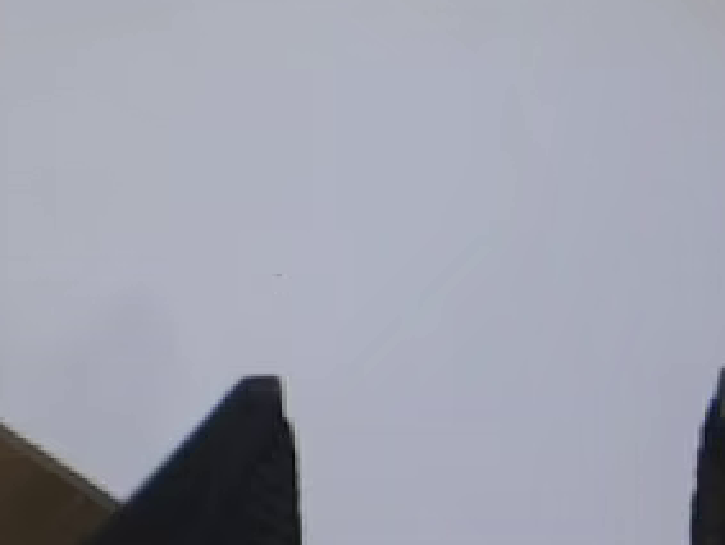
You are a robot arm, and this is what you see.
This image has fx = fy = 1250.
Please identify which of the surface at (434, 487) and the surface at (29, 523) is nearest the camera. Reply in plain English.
The surface at (434, 487) sits closer.
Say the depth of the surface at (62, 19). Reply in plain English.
Maybe 468 mm.
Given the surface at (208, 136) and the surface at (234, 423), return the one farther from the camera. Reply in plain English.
The surface at (208, 136).
